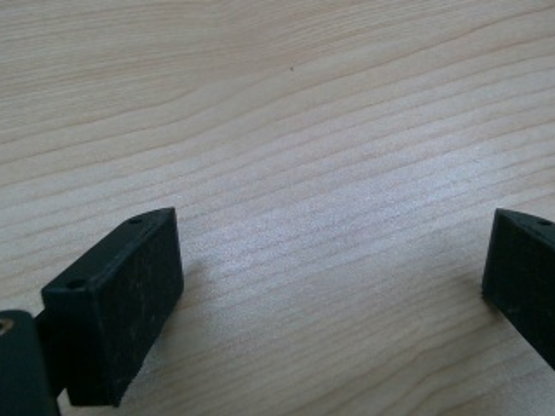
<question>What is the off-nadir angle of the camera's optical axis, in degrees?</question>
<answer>around 28 deg</answer>
